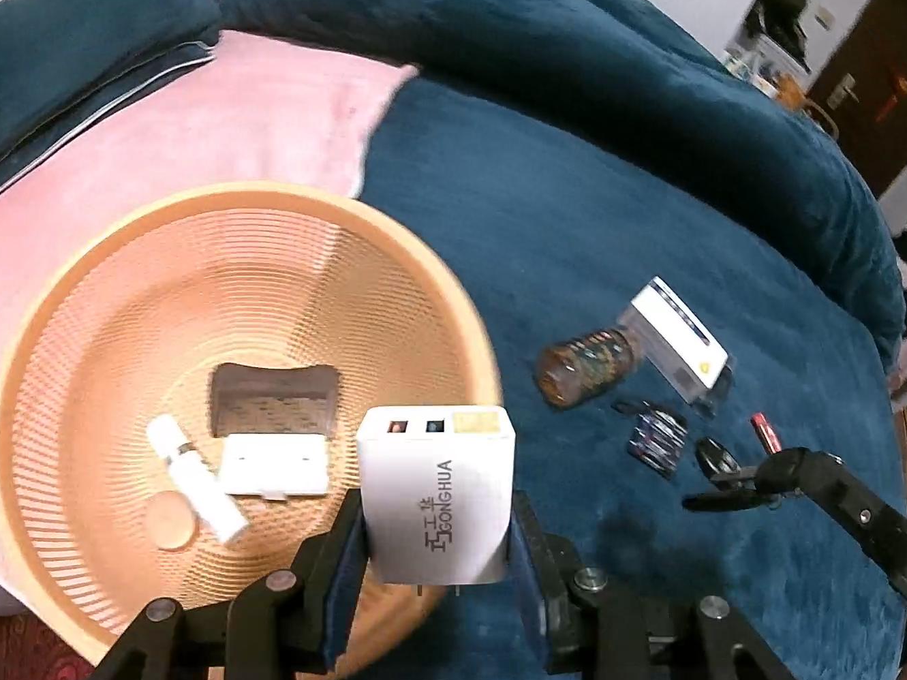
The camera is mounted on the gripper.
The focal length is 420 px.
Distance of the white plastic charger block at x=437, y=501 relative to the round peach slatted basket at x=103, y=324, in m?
Close to 0.262 m.
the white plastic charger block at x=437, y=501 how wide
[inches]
Looks like 1.5 in.
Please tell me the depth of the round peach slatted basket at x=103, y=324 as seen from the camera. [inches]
Roughly 8.3 in.
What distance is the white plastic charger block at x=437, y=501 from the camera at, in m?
0.102 m.
